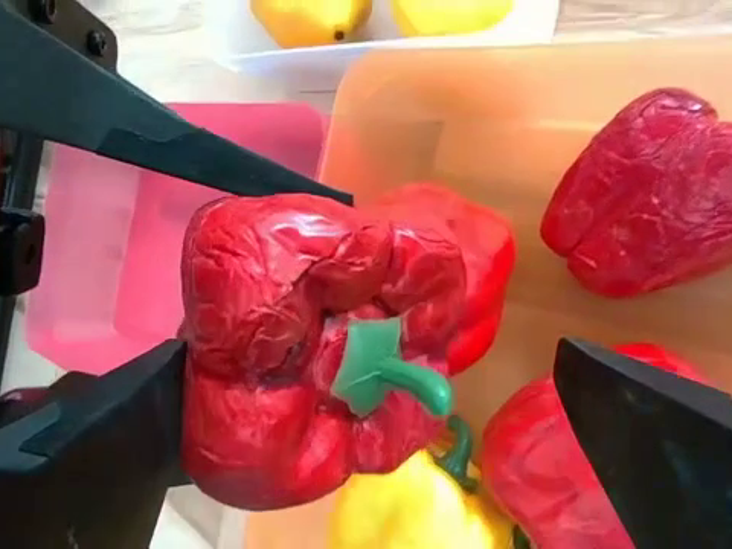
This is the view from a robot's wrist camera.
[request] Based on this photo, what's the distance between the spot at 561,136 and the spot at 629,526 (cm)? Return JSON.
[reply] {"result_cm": 17.6}
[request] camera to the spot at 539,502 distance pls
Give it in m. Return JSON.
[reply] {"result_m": 0.150}
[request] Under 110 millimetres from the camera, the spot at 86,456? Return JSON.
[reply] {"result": true}
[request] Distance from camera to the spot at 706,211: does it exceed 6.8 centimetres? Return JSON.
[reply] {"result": true}
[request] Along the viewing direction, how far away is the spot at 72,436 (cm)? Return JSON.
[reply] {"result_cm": 6.2}
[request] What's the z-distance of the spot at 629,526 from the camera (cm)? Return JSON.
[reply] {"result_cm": 8.6}
